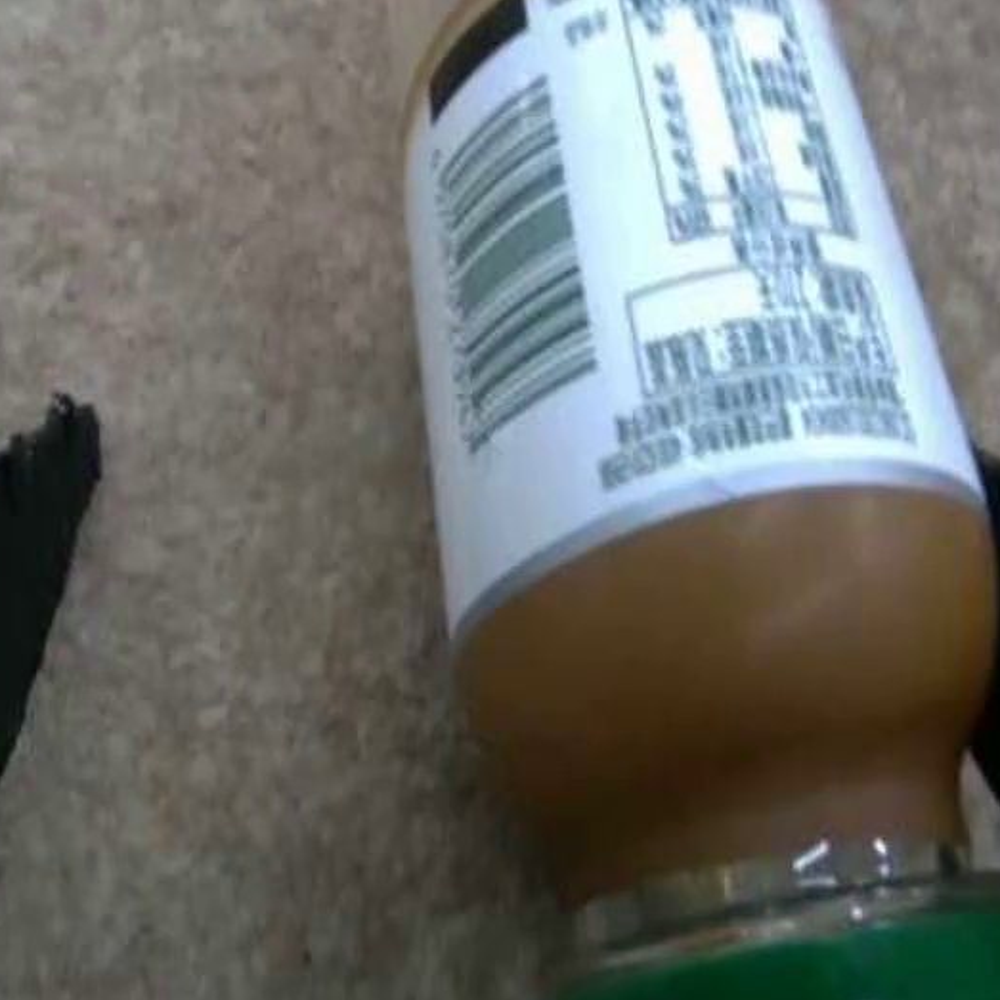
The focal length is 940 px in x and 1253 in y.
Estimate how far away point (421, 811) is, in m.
0.108
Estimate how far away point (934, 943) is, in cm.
7.2
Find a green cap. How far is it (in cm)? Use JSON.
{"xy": [935, 978], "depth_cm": 7.1}
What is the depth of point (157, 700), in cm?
11.0
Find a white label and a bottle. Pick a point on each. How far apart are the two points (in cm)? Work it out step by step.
White label: pixel (673, 318), depth ≈ 8.0 cm
Bottle: pixel (719, 566), depth ≈ 7.5 cm
Gap in the image plane ≈ 1.6 cm
Depth gap = 8.0 - 7.5 = 0.5 cm
Straight-line distance = √(gap in the image plane² + depth gap²) = √(1.6² + 0.5²) = 1.7 cm
